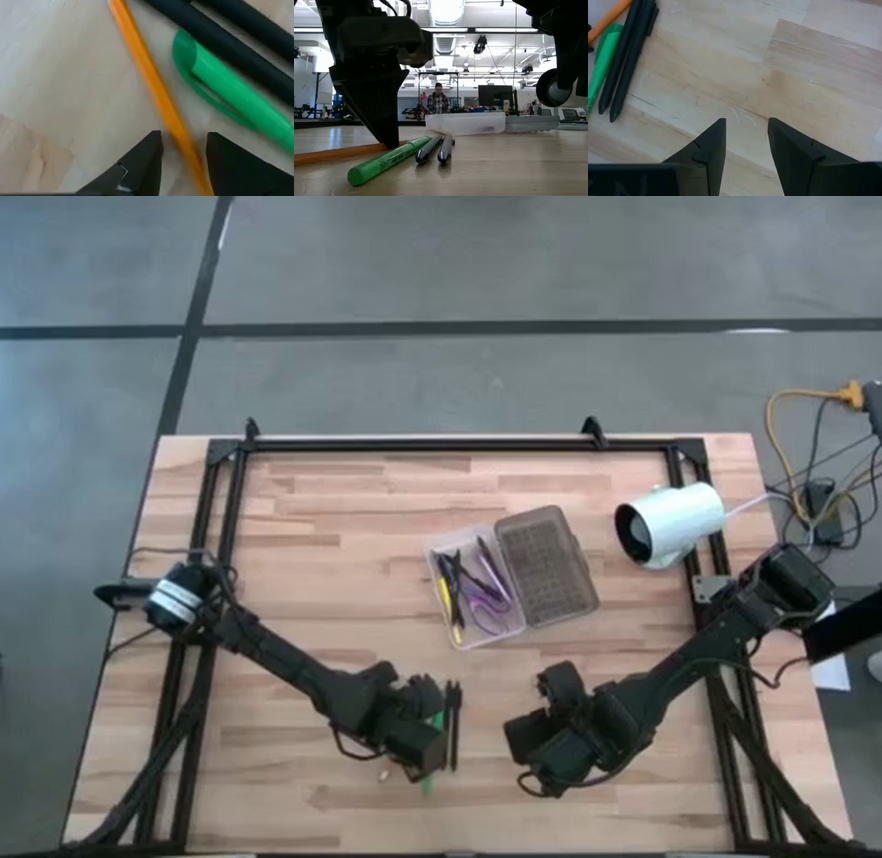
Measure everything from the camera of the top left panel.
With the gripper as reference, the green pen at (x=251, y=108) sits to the right.
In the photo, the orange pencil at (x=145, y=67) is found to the left of the gripper.
